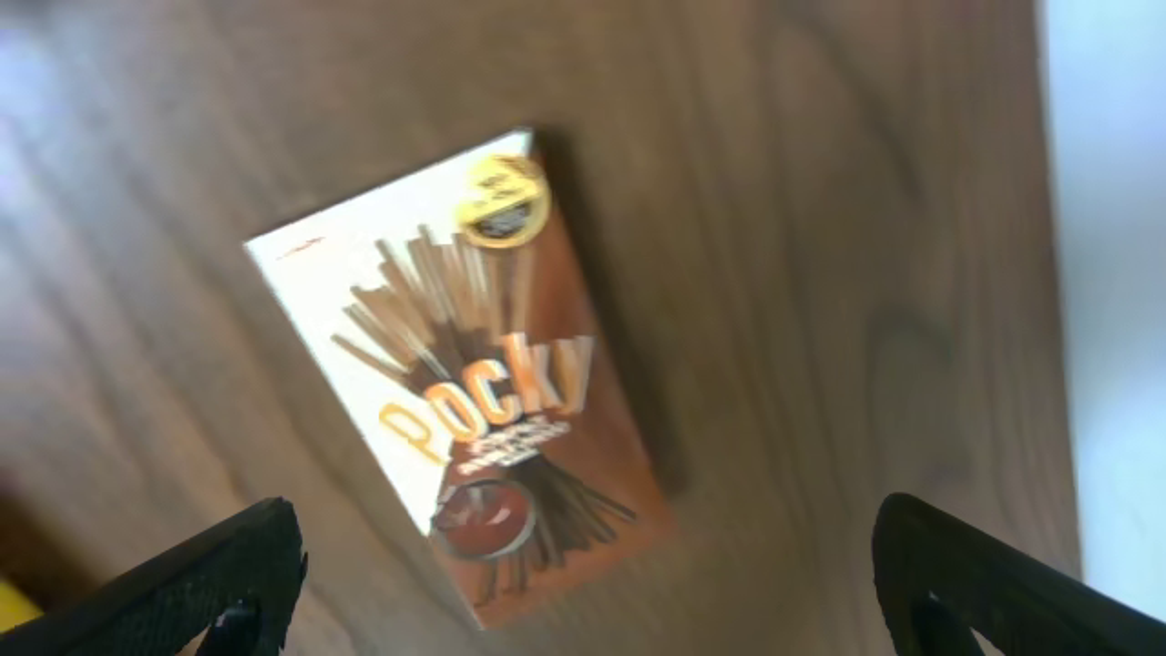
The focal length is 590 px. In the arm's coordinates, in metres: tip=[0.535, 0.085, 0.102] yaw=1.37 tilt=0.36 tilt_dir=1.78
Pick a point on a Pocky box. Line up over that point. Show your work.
Pocky box: at (463, 365)
Spot straight below the gripper: (483, 368)
Error right in the picture ≈ -0.005 m
Error up in the picture ≈ 0.002 m
Picture right, in the arm's axes = (cos(yaw), sin(yaw)) = (cos(1.37), sin(1.37)) = (0.199, 0.980)
Picture up, in the arm's axes = (-sin(yaw), cos(yaw)) = (-0.980, 0.199)
Move = error right × picture right + error up × picture up = -0.005 × (0.199, 0.980) + 0.002 × (-0.980, 0.199) = (-0.003, -0.005) m
Target = tip + move = (0.535, 0.085) + (-0.003, -0.005) = (0.532, 0.080) m
Length of the move = √((-0.003)² + (-0.005)²) = 0.006 m
Lined up to begin with (within 0.02 m)? 0.006 < 0.02, so yes
